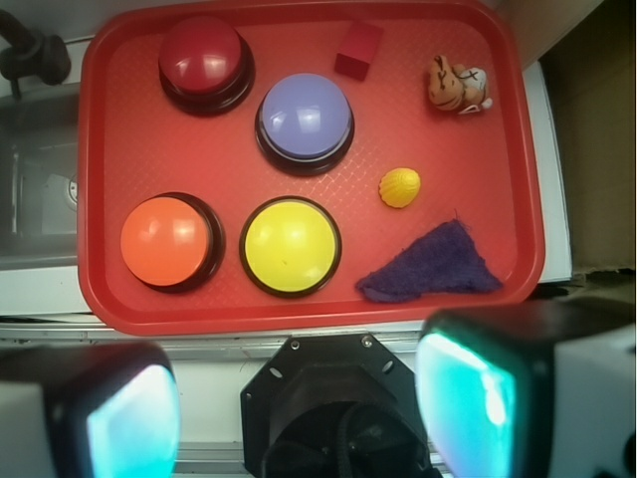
point x=254, y=298 distance from viewpoint:
31.5 cm
point x=454, y=43 z-depth:
32.9 cm
can see the orange button:
1
estimated depth of the tiger toy:
30.0 cm
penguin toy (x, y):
Not in view
